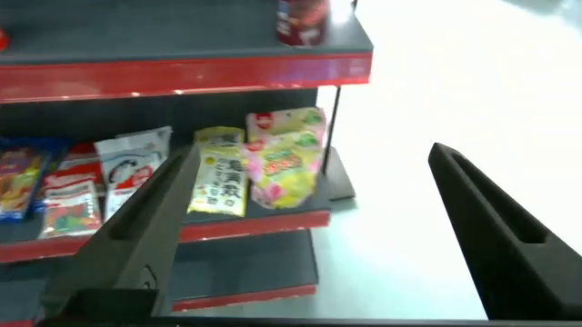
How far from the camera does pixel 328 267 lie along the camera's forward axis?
1.295m

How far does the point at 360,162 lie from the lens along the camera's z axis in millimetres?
1647

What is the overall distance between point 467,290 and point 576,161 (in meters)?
1.254

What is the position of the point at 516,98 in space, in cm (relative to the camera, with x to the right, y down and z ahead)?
(160.1, -46.4, 204.7)

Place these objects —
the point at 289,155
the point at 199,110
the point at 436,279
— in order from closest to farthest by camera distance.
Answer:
the point at 289,155 → the point at 199,110 → the point at 436,279

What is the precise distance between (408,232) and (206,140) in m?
1.089

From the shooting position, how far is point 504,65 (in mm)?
2213

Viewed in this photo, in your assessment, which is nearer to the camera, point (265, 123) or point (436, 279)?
point (265, 123)

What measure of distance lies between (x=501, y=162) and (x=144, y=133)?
6.287ft

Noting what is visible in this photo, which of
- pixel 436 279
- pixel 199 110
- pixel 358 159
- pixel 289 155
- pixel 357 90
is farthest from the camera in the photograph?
pixel 357 90

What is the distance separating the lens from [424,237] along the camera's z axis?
1.420 meters

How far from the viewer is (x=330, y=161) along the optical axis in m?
1.528

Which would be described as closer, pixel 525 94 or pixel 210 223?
pixel 210 223

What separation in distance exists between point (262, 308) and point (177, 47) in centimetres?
100.3

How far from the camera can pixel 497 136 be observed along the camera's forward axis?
6.094ft

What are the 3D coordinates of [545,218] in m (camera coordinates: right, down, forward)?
(1.360, 0.283, 1.550)

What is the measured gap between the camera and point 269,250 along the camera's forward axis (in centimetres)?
108.2

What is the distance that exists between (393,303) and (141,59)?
4.212ft

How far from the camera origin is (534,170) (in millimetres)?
1736

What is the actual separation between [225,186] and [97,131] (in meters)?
0.401

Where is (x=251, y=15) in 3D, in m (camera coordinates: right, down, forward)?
(-0.052, -0.214, 0.424)

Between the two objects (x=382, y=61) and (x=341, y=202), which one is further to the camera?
(x=382, y=61)

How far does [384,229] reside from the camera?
142.4 centimetres
